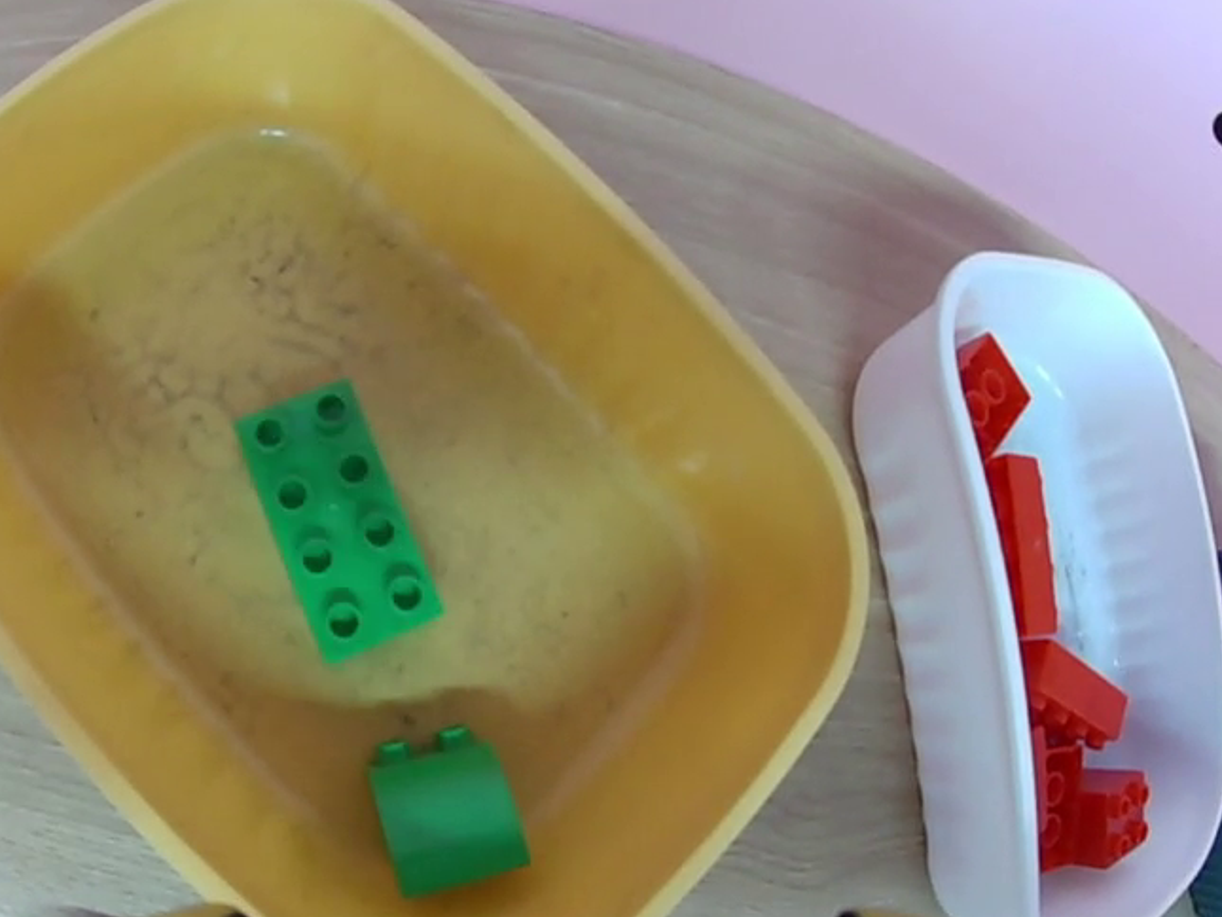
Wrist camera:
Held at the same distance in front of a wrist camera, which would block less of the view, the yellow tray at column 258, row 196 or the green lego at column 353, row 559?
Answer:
The green lego.
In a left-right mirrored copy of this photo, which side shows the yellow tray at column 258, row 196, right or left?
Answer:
Right.
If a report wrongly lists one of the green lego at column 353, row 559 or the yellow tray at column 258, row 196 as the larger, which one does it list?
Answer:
The green lego.
